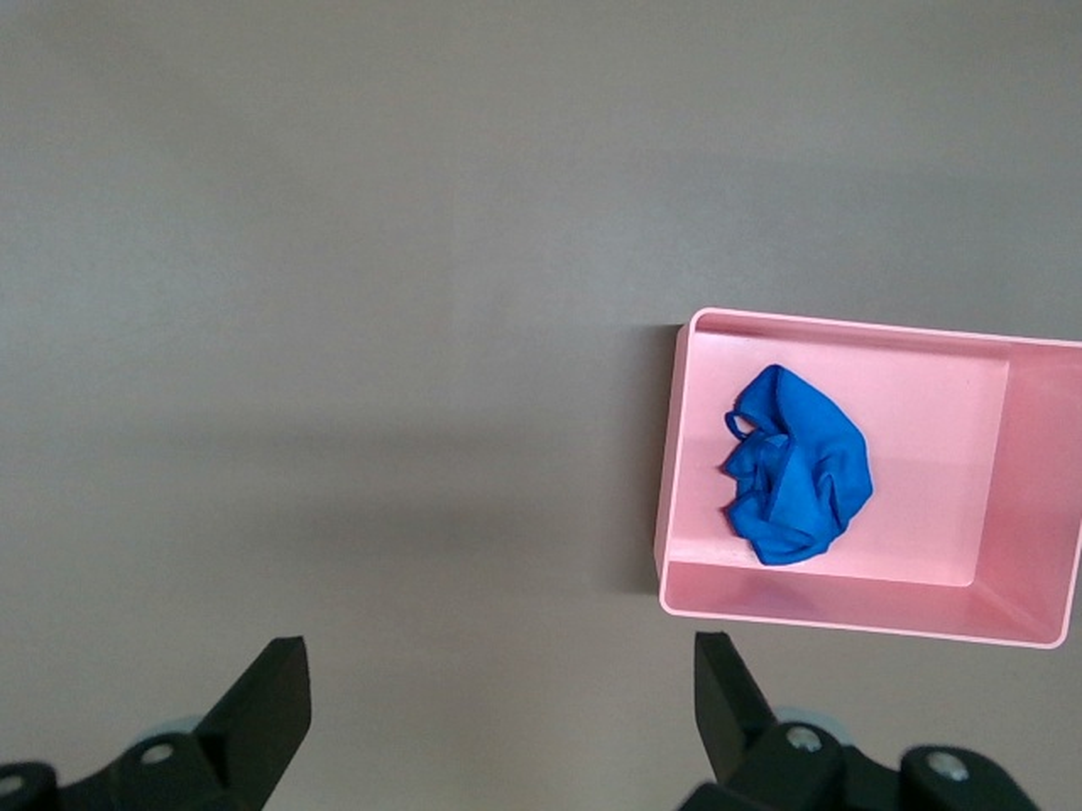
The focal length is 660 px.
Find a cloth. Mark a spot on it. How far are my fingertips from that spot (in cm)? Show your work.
Where the fingertips would meet: at (501, 646), depth ~ 16.4 cm
Cloth: at (802, 473), depth ~ 55.7 cm
Forward = object depth - fingertip depth = 55.7 - 16.4 = 39.3 cm
Right of the fingertips ~ 23.0 cm
Down from the fingertips ~ -0.4 cm
Straight-line distance = sqrt(forward**2 + right**2 + down**2) = sqrt(39.3**2 + 23.0**2 + (-0.4)**2) = 45.5 cm
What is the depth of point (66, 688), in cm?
64.9
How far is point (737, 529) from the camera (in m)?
0.60
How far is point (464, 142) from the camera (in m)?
0.58
